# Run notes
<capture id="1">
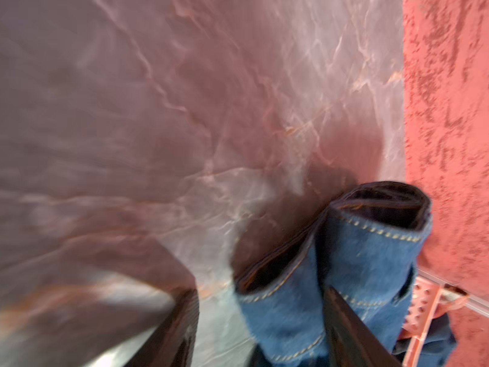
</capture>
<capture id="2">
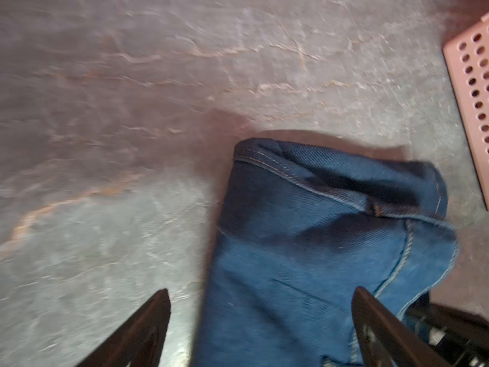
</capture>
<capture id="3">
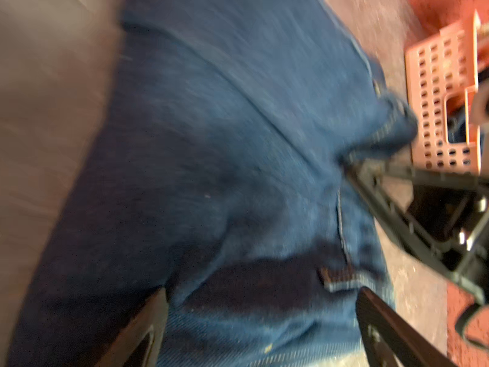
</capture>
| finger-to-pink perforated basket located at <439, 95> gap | 38.6 centimetres |
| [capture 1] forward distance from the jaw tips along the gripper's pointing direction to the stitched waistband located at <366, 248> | 1.5 centimetres |
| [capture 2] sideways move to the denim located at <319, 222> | right by 5.3 centimetres |
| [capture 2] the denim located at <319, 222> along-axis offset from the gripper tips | 8.4 centimetres |
